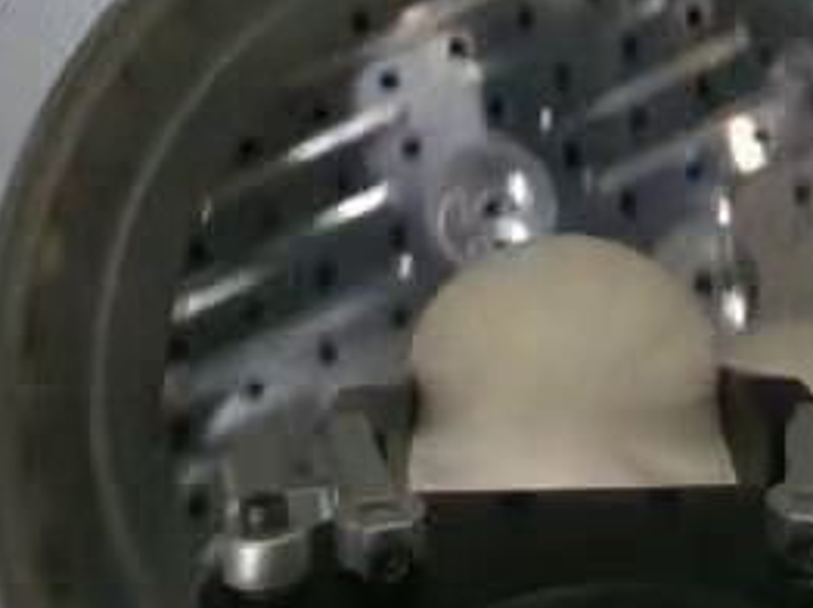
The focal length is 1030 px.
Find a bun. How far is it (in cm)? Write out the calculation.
Location: (544, 358)
Edge pixels: (415, 366), (715, 359)
Size in the image = √((715 − 415)² + (366 − 359)²) = 300 px
True size ≈ 6.9 cm
Distance = focal length × true size / size in the image = 1030 × 6.9 / 300 = 23.7 cm
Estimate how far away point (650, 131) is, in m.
0.332
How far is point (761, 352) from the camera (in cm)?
30.5
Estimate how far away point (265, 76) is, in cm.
32.8
